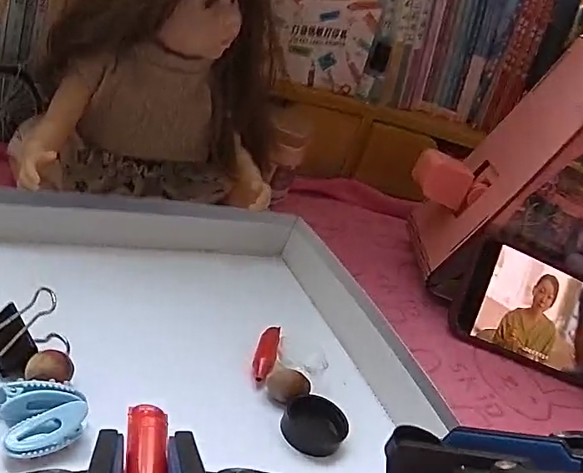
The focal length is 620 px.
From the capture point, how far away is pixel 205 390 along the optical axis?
0.998 feet

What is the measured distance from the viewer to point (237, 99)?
448 millimetres

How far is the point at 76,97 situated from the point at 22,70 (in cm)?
8.3

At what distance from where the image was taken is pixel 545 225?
18.81 inches

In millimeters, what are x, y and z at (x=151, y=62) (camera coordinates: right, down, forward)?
(-90, -118, 399)

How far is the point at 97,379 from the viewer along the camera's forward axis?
0.280m

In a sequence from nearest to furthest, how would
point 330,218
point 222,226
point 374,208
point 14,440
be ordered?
1. point 14,440
2. point 222,226
3. point 330,218
4. point 374,208

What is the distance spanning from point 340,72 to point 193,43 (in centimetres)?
21.0

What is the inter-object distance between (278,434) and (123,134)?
0.234 meters

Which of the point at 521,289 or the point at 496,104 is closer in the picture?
the point at 521,289

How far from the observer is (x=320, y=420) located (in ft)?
1.005

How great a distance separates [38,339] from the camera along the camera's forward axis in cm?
28.5

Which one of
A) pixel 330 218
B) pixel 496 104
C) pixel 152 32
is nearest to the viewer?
pixel 152 32

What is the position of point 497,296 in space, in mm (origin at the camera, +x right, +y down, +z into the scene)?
(159, 42, 457)

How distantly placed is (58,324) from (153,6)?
7.91 inches

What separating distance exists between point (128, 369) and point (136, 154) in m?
0.182

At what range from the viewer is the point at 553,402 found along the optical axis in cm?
43.3

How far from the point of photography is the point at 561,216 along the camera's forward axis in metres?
0.475

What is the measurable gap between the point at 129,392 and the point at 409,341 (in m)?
0.215

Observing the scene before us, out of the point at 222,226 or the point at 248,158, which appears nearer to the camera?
the point at 222,226

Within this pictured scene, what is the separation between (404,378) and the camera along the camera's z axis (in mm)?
340

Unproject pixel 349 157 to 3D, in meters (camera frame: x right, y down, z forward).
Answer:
(0.059, -0.077, 0.609)
